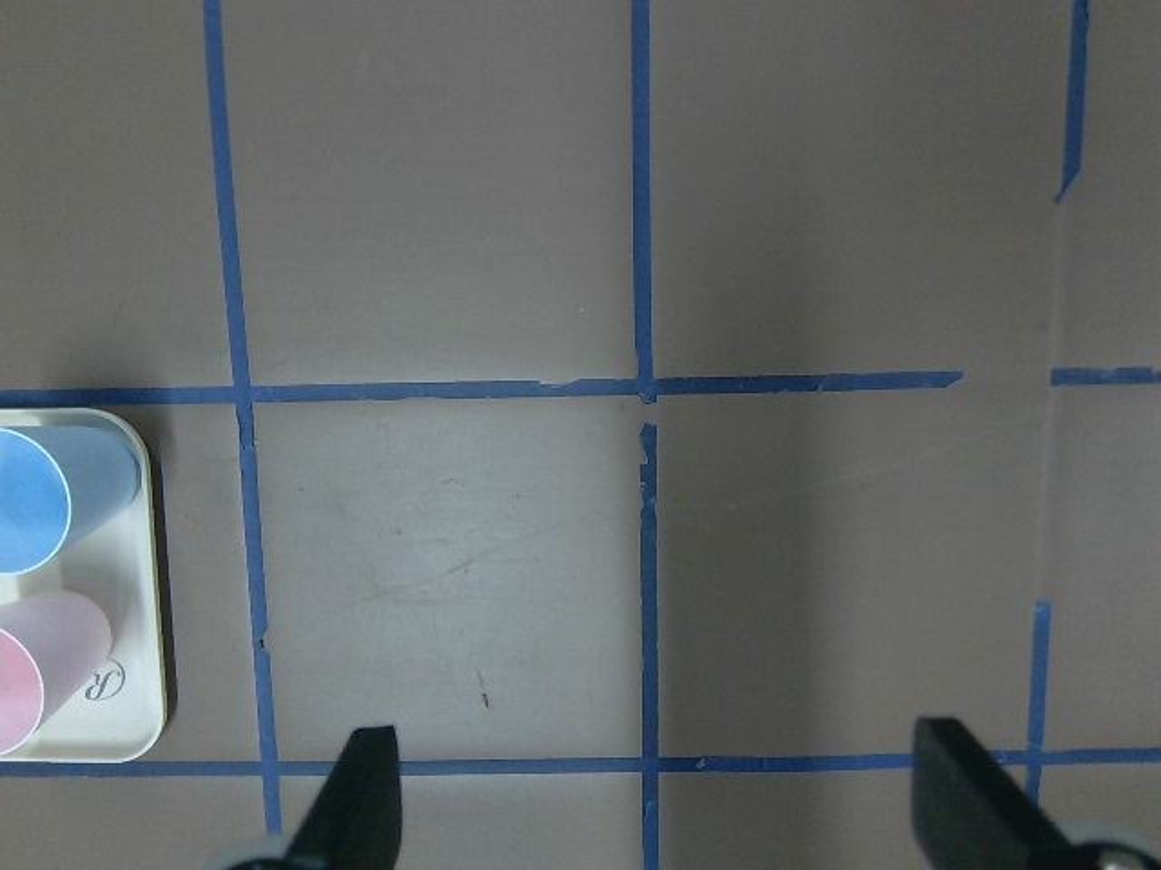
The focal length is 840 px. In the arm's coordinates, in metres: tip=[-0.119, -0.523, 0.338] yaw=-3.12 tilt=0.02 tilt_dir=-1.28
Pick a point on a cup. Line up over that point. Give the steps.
Cup: at (66, 475)
Where the gripper would land: (613, 478)
Error right in the image ~ -0.278 m
Error up in the image ~ 0.018 m
Image right, in the arm's axes = (cos(yaw), sin(yaw)) = (cos(-3.12), sin(-3.12)) = (-1.000, -0.022)
Image up, in the arm's axes = (-sin(yaw), cos(yaw)) = (0.022, -1.000)
Move = error right * image right + error up * image up = -0.278 * (-1.000, -0.022) + 0.018 * (0.022, -1.000) = (0.278, -0.012) m
Target = tip + move = (-0.119, -0.523) + (0.278, -0.012) = (0.159, -0.535) m
Length of the move = sqrt(0.278**2 + (-0.012)**2) = 0.278 m
Lined up already (within 0.02 m)? 0.278 >= 0.02, so no
